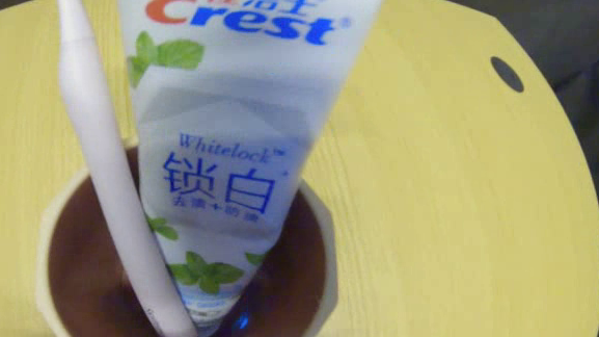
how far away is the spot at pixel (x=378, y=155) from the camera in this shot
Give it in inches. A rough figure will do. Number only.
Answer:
9
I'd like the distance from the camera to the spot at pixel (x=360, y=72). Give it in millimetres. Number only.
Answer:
250
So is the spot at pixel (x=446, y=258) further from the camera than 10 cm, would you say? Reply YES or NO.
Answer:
YES
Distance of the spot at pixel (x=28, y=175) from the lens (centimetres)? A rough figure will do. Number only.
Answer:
14
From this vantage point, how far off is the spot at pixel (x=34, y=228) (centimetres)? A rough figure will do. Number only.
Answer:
13
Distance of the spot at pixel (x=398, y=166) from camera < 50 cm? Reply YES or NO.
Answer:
YES
